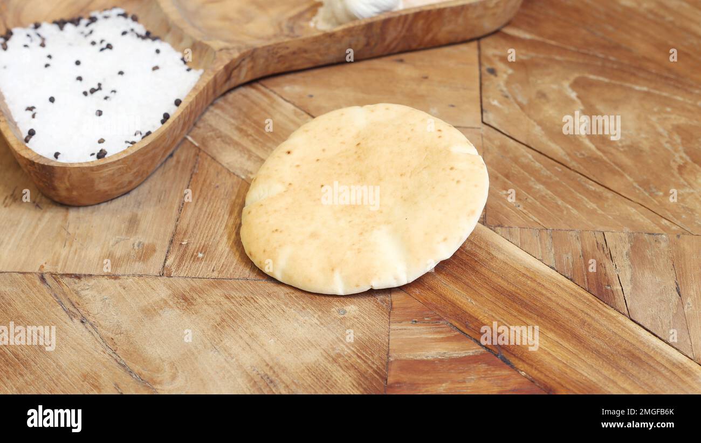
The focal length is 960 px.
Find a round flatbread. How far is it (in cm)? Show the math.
Pixel: (363, 200)
Opposite edges: (241, 238), (483, 163)
Size in pixels = √((483 − 241)² + (238 − 163)²) = 253 px
Real size ≈ 16.0 cm
Distance from the camera = focal length × real size ÷ size in pixels = 960 × 16.0 ÷ 253 = 60.7 cm
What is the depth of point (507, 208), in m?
0.65
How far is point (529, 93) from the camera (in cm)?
72.1
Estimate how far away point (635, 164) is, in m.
0.67
